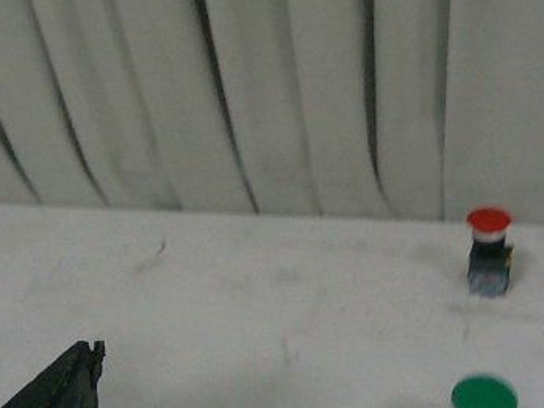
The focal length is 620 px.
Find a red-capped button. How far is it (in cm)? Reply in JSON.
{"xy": [486, 219], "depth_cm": 54.1}
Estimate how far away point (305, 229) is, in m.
0.727
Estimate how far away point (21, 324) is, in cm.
65.1
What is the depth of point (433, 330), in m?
0.537
